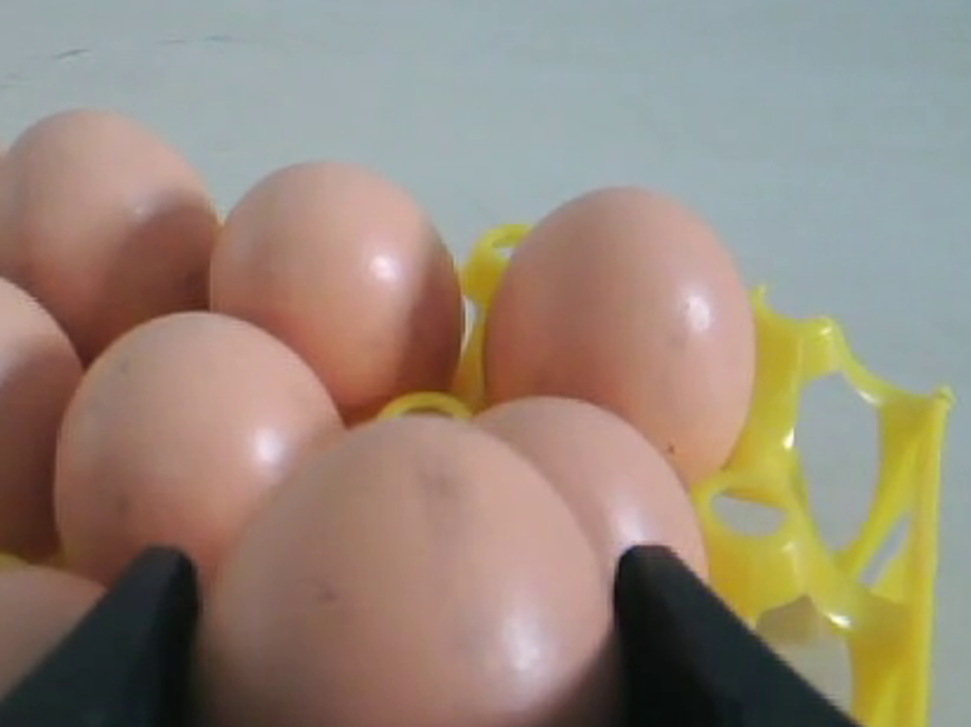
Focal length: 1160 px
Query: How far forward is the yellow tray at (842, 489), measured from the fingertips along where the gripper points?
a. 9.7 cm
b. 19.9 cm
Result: a
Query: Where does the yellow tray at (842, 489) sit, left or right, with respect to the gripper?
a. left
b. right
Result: b
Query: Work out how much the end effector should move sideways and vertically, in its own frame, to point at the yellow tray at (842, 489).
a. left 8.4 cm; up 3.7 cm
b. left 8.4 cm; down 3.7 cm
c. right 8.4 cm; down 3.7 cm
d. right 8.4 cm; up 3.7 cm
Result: c
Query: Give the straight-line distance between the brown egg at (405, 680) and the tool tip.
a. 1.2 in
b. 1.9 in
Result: a
